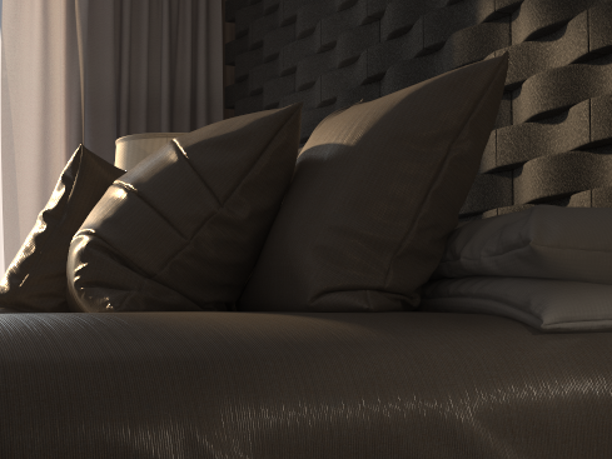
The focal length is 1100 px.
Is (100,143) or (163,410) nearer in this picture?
(163,410)

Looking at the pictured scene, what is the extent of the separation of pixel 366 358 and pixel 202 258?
0.63 m

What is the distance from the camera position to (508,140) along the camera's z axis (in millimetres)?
2693

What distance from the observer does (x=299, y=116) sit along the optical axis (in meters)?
2.05

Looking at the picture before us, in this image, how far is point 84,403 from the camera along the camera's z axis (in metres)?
1.33

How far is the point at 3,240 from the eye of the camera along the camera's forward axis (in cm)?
464

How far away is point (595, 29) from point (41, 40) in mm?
2997

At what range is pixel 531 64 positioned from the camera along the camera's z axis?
2.64 meters

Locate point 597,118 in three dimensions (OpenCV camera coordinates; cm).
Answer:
(63, -24, 234)

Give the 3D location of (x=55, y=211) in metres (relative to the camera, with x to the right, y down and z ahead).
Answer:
(-0.55, -0.04, 2.46)

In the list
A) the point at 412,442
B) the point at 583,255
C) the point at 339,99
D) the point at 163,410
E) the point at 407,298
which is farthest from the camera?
the point at 339,99

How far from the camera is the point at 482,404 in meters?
1.50

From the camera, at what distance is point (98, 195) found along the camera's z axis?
241 centimetres

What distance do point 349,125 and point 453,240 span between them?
29cm

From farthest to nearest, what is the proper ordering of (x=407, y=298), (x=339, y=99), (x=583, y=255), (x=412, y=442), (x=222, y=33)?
(x=222, y=33)
(x=339, y=99)
(x=407, y=298)
(x=583, y=255)
(x=412, y=442)

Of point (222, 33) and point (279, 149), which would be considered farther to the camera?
point (222, 33)

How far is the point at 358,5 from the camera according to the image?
367cm

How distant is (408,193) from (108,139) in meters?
3.06

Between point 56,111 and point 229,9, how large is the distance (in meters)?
0.91

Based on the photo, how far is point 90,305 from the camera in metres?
1.99

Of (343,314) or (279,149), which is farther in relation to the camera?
(279,149)

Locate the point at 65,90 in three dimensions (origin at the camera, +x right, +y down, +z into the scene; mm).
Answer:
(-1031, -598, 4835)

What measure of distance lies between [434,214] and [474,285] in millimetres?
149
